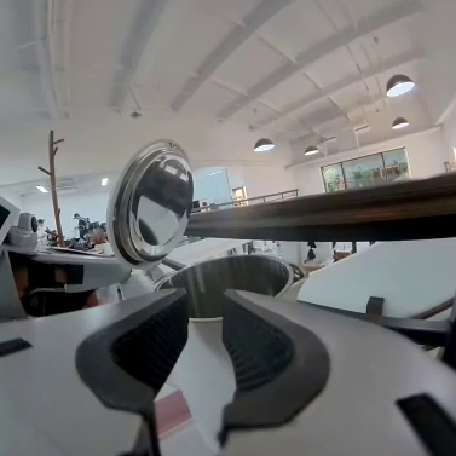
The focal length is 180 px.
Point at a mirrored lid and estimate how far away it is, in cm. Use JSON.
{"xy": [153, 203], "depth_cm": 15.7}
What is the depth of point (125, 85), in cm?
310.1
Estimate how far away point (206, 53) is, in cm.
287.9
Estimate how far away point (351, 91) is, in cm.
368.3
